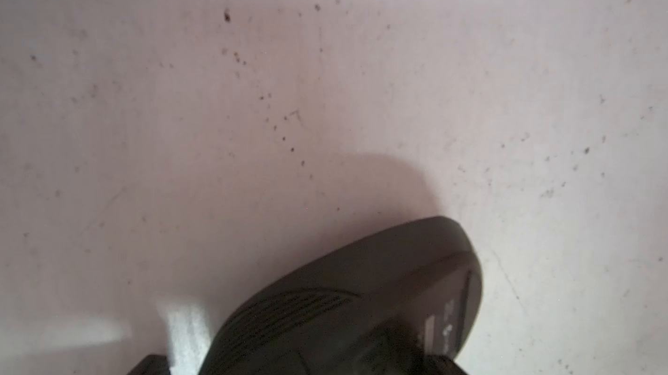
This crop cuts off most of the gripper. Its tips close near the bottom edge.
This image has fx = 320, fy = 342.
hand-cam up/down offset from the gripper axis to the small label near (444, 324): up by 0.6 inches
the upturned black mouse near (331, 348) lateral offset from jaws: right by 0.3 inches
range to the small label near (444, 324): 3.6 inches
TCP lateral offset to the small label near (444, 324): right by 1.7 inches
